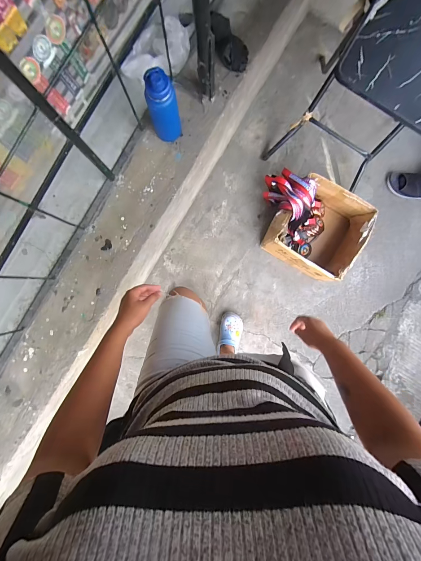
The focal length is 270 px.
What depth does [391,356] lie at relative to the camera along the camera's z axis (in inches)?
55.94

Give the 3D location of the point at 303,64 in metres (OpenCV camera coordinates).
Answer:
(0.443, -1.031, 1.306)

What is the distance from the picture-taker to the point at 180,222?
1318mm

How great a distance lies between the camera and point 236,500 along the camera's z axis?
175 millimetres

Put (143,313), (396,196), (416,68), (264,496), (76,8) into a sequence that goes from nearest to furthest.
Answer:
(264,496), (143,313), (416,68), (76,8), (396,196)

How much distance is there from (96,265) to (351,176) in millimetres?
1288

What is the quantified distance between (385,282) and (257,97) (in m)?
1.115

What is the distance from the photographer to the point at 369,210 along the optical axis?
1164 millimetres

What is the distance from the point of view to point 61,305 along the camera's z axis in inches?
38.15

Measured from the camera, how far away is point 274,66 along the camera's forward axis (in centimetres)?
127.3

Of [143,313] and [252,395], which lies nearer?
[252,395]

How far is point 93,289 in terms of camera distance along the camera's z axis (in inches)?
38.21

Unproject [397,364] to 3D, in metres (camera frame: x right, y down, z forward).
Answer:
(0.977, 0.440, 1.427)

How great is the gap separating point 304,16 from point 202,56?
0.935m

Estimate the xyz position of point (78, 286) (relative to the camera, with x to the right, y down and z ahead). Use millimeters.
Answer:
(-472, 20, 978)

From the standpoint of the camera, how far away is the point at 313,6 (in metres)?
1.277

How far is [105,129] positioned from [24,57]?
292 millimetres

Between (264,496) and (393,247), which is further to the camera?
(393,247)

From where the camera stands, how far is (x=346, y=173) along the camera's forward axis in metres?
1.406

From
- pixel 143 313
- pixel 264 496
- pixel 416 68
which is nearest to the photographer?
pixel 264 496

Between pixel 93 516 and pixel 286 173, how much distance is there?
123.7cm

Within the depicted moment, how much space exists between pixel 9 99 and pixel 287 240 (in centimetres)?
110.0

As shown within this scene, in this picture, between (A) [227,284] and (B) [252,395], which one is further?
(A) [227,284]
